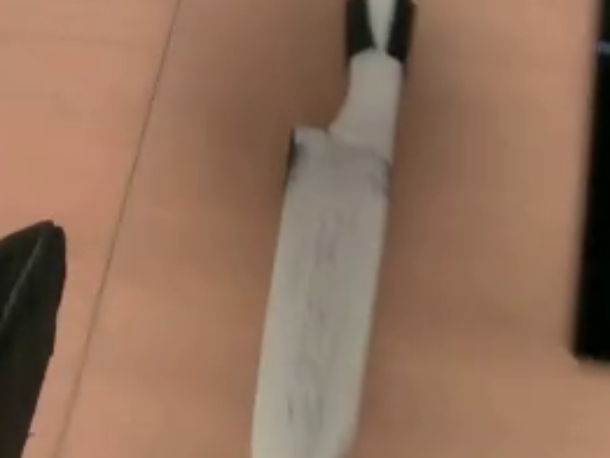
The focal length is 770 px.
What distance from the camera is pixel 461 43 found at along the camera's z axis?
36.7cm

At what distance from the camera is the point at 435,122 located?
352 millimetres

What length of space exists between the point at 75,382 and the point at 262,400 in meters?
0.079

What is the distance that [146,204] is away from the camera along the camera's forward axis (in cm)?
34.1

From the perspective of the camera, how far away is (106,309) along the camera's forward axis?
0.323 m

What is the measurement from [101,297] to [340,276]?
0.336 feet

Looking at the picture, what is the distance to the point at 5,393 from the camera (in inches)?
3.98

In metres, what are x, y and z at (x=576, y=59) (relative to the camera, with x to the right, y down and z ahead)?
(0.127, -0.079, 0.362)

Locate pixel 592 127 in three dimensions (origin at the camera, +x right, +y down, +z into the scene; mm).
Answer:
(130, -46, 349)

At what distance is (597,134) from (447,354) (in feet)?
0.407

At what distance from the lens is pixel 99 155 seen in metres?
0.351

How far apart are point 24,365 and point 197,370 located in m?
0.208

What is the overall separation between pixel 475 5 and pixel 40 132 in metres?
0.215

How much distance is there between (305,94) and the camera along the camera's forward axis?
36.0cm

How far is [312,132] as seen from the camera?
342 millimetres

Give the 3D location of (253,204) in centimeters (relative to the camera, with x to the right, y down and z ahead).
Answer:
(-2.3, -1.1, 33.9)

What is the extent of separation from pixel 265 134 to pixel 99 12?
10.8 cm

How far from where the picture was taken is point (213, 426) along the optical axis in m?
0.304
